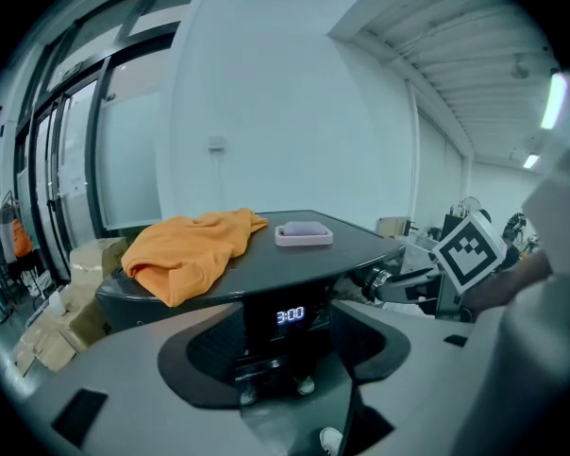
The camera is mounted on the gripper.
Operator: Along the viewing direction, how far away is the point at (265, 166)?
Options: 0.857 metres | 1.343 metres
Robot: 0.857 metres
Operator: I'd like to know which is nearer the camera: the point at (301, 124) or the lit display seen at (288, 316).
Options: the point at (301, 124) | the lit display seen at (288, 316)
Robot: the lit display seen at (288, 316)
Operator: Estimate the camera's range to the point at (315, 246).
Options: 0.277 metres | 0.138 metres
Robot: 0.277 metres
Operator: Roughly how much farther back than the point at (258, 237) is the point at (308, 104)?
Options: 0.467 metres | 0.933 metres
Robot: 0.467 metres
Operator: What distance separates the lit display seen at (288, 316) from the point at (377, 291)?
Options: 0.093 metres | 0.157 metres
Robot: 0.157 metres
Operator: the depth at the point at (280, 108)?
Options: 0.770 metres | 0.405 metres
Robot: 0.770 metres
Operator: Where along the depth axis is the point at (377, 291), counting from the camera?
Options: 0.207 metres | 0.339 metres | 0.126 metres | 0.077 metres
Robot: 0.207 metres
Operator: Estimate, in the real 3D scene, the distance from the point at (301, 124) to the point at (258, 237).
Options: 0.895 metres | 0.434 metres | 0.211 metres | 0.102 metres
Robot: 0.895 metres
